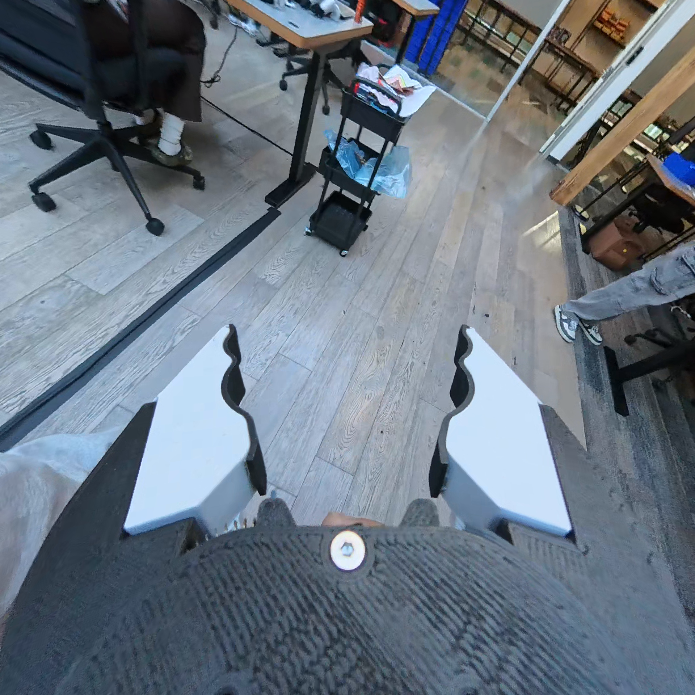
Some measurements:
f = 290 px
the spot at pixel (x=182, y=357) or the spot at pixel (x=574, y=123) nearer camera: the spot at pixel (x=182, y=357)
est. distance the spot at pixel (x=574, y=123) to the spot at pixel (x=687, y=479): 14.2 ft
depth to the spot at pixel (x=551, y=314): 7.0 ft
the spot at pixel (x=306, y=496) → the spot at pixel (x=389, y=359) length: 2.3 ft
deeper object, the spot at pixel (x=306, y=496) vs the spot at pixel (x=389, y=359): the spot at pixel (x=389, y=359)
the spot at pixel (x=551, y=314) / the spot at pixel (x=182, y=357) distance: 7.8 ft
